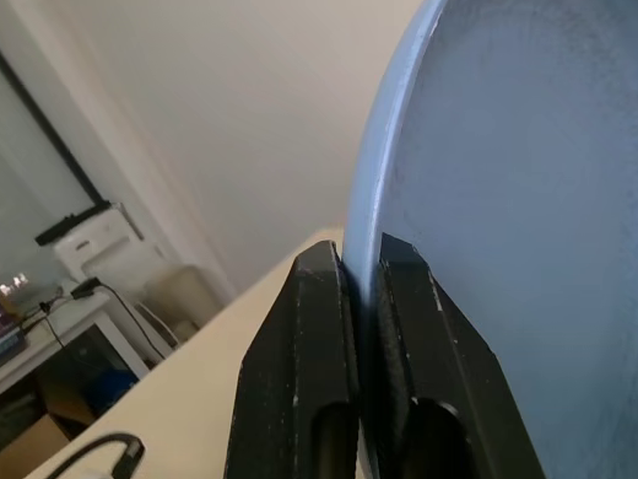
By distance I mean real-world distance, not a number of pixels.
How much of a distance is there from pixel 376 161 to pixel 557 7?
0.104m

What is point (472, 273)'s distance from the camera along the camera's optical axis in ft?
0.415

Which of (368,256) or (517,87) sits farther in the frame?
(517,87)

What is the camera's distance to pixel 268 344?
0.221 feet

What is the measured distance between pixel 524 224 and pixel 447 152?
0.041m

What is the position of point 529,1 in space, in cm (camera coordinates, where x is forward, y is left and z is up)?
(13.3, -5.8, 6.6)

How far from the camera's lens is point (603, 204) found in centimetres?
17.5

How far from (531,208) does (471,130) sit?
0.121ft

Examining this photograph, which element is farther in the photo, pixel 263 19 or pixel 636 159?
pixel 263 19

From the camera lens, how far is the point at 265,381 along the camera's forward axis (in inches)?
2.50

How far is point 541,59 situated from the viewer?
0.143m

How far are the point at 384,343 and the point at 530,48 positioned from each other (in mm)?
110

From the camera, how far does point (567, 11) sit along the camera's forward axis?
0.146m

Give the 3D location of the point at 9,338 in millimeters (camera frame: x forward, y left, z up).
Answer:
(1259, 828, -265)

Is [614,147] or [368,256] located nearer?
[368,256]

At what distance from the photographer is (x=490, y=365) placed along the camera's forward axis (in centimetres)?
6.7

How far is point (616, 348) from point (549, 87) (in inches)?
3.78

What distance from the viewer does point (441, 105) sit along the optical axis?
0.381 feet

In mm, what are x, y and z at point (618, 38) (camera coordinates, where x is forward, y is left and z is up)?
(162, -101, 67)

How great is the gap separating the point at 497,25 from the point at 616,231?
3.86 inches

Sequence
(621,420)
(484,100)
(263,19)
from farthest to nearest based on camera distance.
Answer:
(263,19) > (621,420) > (484,100)

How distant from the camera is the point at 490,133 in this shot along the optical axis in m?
0.131

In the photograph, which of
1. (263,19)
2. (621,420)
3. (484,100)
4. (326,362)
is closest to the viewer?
(326,362)
